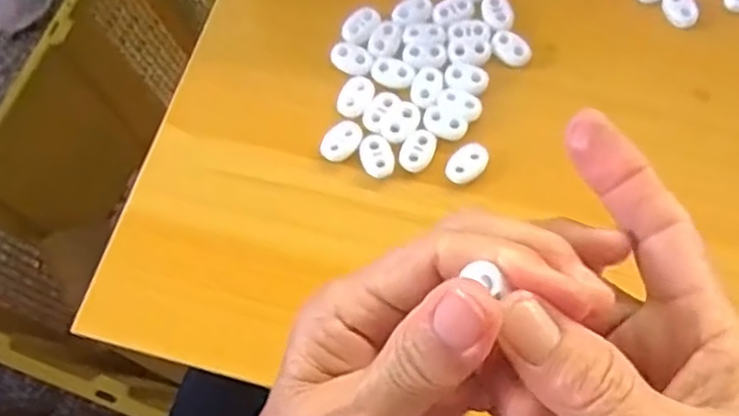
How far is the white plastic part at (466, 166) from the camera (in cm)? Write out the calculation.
Edge pixels: (449, 182), (484, 147)
Real span ≈ 2.4 cm
Span in the image = √((484 − 449)² + (182 − 147)²) = 49 px
Focal length ≈ 690 px
Distance = focal length × real span / span in the image = 690 × 2.4 / 49 = 33.8 cm
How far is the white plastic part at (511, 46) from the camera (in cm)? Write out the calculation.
Edge pixels: (492, 49), (531, 49)
Real span ≈ 2.0 cm
Span in the image = 531 − 492 = 39 px
Distance = focal length × real span / span in the image = 690 × 2.0 / 39 = 35.4 cm
